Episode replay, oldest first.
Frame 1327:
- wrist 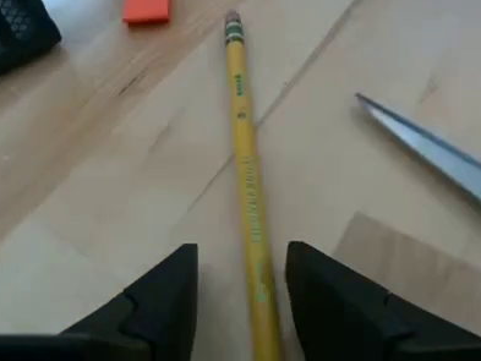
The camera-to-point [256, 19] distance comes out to 172 mm.
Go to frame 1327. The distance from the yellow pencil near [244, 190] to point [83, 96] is 77 mm.
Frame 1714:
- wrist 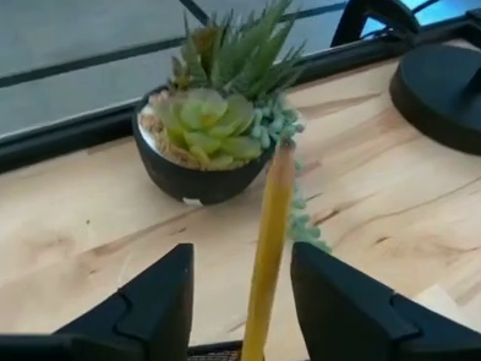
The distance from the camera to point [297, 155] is 356 mm.
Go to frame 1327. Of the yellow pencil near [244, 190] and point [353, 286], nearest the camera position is point [353, 286].
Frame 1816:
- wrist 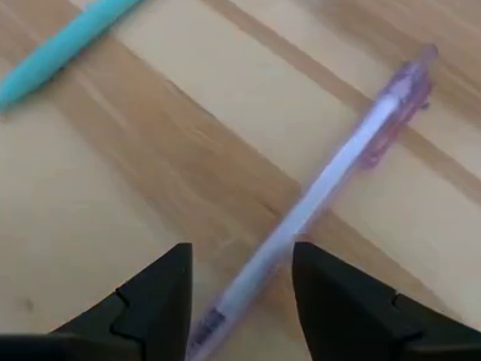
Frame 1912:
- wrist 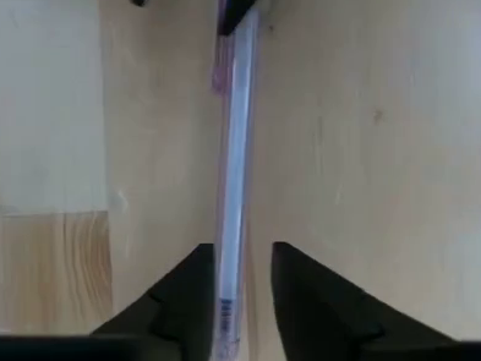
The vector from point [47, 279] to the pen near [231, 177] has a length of 60 mm.
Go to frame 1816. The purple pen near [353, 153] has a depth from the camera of 127 mm.
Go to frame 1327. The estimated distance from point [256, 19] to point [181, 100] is 55 mm.
